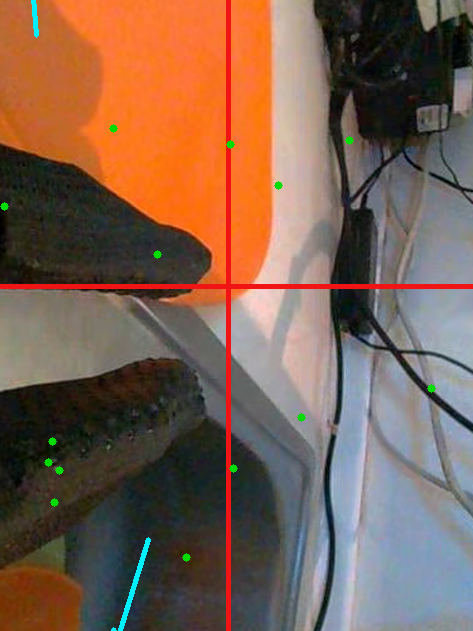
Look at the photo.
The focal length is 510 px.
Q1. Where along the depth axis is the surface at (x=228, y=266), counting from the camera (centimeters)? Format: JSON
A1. {"value_cm": 24.5}

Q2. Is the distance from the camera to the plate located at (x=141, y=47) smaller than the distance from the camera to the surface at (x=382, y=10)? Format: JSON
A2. {"value": true}

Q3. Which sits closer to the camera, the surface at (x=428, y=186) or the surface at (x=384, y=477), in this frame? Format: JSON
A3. {"value": "surface at (x=384, y=477)"}

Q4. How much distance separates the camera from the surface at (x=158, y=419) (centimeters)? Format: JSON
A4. {"value_cm": 8.1}

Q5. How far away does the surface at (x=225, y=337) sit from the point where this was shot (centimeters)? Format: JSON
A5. {"value_cm": 28.1}

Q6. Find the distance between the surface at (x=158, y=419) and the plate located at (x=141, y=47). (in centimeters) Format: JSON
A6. {"value_cm": 15.4}

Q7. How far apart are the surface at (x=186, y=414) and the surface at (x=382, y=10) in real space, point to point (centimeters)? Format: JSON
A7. {"value_cm": 52.3}

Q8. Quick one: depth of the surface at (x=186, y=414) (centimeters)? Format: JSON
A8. {"value_cm": 9.1}

